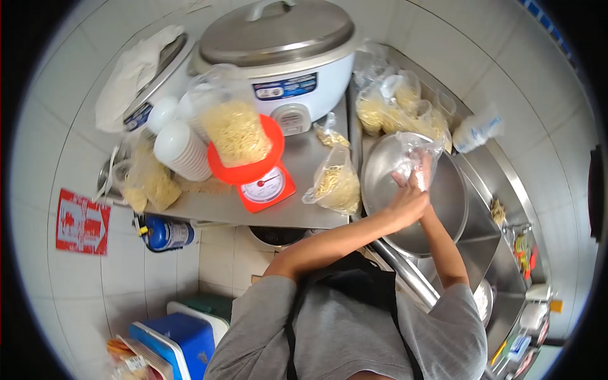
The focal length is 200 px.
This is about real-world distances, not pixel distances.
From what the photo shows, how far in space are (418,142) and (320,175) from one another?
0.811 feet

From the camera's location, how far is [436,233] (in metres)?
0.34

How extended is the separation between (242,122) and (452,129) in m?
0.68

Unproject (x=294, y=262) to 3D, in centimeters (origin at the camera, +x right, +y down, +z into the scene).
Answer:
(-1.9, 10.4, 28.6)

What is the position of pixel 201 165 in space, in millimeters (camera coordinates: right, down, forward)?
(-274, -77, 447)

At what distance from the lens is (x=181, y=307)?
0.77 m

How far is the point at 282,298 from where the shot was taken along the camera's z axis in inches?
9.18

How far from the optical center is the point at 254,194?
468 mm

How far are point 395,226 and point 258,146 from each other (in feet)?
0.92

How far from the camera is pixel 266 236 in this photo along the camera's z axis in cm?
103.3

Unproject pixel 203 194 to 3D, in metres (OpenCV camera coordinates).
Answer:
(-0.304, -0.002, 0.513)

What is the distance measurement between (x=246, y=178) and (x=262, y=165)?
0.04 metres

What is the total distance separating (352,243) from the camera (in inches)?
11.89

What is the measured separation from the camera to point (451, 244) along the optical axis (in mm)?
322

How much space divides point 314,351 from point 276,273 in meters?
0.14

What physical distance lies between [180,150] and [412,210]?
0.48m

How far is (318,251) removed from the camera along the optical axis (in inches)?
11.58

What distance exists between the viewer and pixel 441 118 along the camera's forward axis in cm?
50.8
